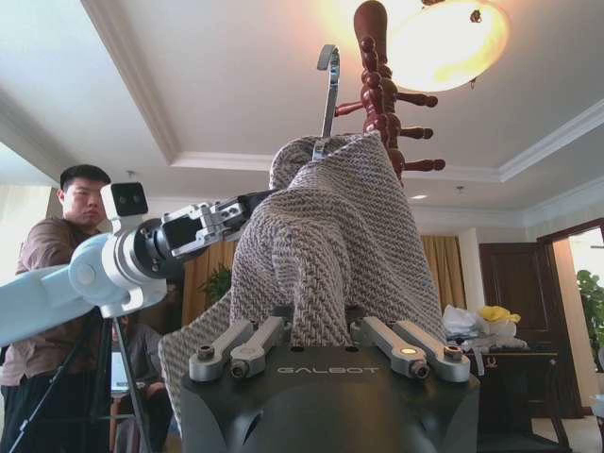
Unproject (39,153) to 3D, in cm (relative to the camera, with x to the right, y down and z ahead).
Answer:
(-235.6, -69.2, 333.2)

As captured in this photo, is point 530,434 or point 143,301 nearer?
point 143,301

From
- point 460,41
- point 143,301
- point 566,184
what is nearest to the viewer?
point 143,301

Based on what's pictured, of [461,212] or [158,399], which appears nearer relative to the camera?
[158,399]

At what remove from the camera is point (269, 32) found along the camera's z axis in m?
2.124

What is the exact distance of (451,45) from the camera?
5.433ft

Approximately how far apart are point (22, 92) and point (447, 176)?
375.4cm

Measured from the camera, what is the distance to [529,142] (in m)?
3.350

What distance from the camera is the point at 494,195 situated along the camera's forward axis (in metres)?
4.377

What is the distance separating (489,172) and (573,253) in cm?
171.2

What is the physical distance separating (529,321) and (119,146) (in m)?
4.913

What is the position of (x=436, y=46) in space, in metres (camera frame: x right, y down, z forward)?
(0.630, -0.830, 1.665)

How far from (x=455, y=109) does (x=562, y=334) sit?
130.03 inches

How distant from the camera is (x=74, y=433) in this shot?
143.2 cm

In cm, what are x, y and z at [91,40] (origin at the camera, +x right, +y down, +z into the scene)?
(-116.9, -107.1, 206.9)

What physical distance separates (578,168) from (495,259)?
144.3 cm

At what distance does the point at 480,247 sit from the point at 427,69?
3499 mm

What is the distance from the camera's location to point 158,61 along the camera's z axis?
2.375 metres

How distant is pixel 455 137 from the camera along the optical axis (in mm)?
3282

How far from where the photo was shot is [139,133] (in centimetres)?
304.7

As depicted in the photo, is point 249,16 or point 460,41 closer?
point 460,41

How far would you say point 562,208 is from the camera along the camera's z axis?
4.390m

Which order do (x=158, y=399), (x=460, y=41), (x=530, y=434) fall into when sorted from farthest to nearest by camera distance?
(x=530, y=434), (x=158, y=399), (x=460, y=41)
